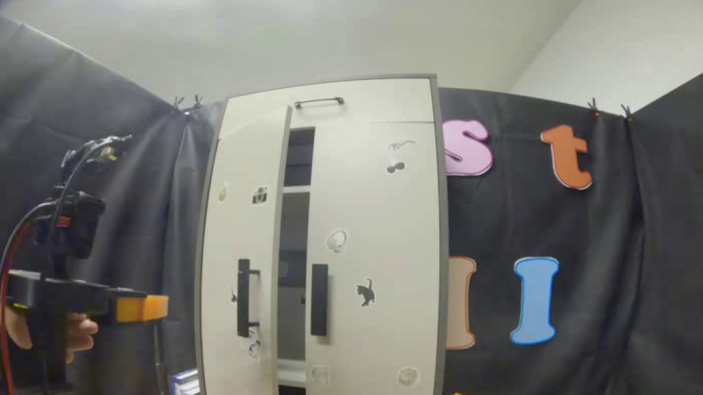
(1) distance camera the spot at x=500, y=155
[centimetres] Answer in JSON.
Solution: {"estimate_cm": 74.0}
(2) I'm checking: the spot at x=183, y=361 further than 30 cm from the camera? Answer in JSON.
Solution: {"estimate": true}
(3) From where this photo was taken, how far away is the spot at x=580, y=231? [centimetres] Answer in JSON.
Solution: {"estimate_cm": 69.8}
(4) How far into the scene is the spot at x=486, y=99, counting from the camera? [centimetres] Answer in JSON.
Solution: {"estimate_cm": 78.1}
